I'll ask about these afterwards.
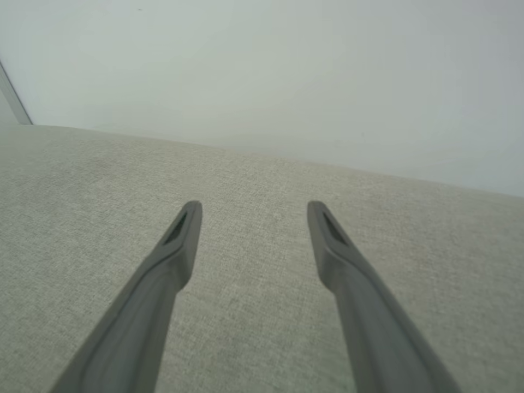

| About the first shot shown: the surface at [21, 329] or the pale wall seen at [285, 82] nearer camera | the surface at [21, 329] |
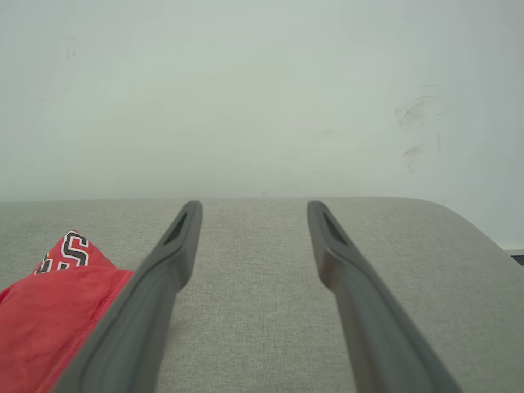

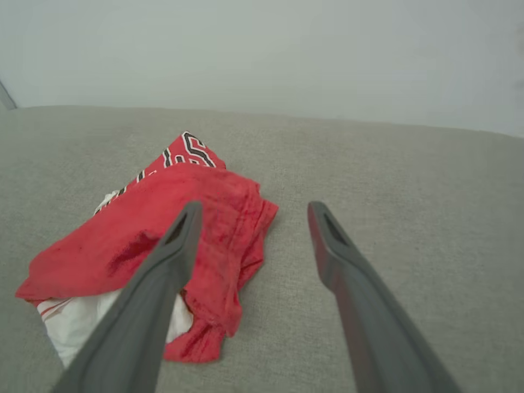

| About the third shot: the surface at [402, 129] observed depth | 42.8cm |
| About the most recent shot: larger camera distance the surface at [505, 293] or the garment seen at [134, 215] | the surface at [505, 293] |
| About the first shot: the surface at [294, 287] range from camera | 16.5cm |
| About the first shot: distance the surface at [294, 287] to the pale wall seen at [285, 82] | 38.5cm |
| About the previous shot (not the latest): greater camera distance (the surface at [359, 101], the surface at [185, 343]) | the surface at [359, 101] |
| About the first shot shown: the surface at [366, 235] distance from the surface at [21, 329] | 23.0cm |
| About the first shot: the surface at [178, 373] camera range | 12.7cm |
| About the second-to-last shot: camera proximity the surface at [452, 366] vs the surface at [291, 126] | the surface at [452, 366] |
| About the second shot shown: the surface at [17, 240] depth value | 36.1cm |
